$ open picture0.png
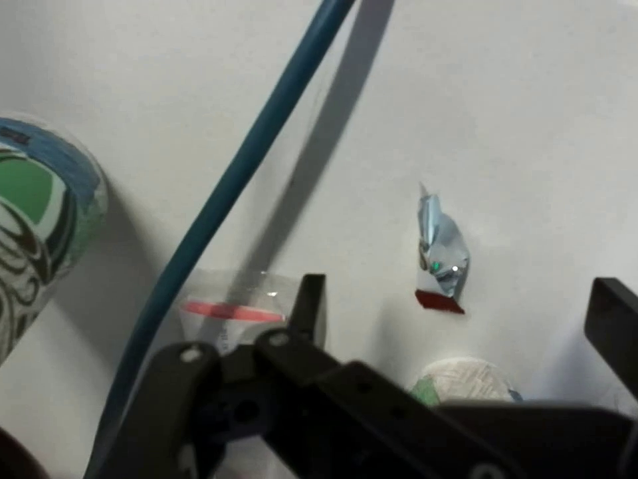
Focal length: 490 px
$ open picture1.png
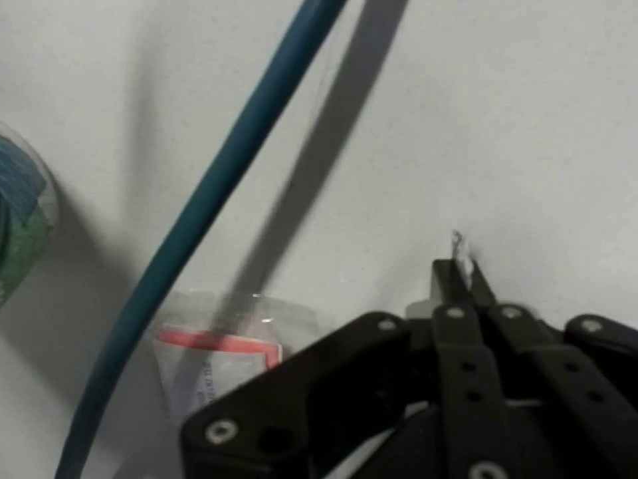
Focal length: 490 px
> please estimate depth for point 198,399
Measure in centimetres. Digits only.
19.1
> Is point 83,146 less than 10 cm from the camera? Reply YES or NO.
NO.
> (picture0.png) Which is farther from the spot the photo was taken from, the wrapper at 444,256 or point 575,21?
wrapper at 444,256
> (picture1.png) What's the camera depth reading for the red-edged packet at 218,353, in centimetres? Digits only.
17.8
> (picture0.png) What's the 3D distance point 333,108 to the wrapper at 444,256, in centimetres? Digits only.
7.3
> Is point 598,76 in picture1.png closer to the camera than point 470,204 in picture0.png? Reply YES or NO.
YES.
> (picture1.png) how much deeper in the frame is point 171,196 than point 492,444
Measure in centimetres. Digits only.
8.5
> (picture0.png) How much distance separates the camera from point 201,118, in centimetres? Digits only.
18.0
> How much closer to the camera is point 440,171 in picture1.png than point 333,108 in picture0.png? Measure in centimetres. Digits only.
2.8
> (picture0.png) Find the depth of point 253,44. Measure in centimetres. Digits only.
16.5
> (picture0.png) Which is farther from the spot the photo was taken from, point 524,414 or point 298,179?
point 298,179
